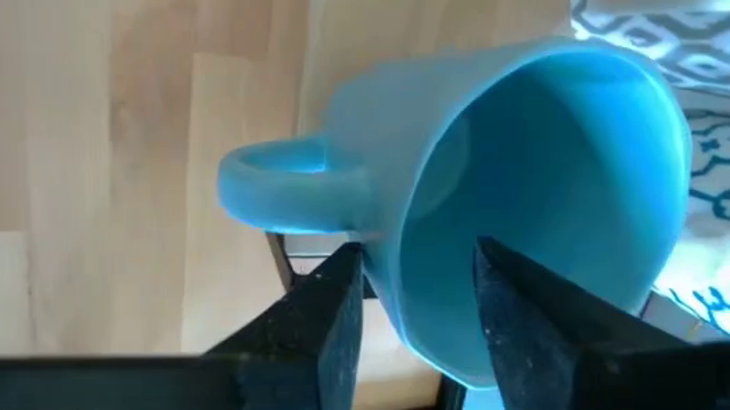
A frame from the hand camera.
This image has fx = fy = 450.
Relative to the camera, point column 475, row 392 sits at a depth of 45.2 centimeters.
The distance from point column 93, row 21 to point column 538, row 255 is 27.6 centimeters.
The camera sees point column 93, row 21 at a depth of 26.2 centimeters.
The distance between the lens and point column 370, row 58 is 17.7 centimeters.
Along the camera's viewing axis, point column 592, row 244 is 13.7 centimeters out.
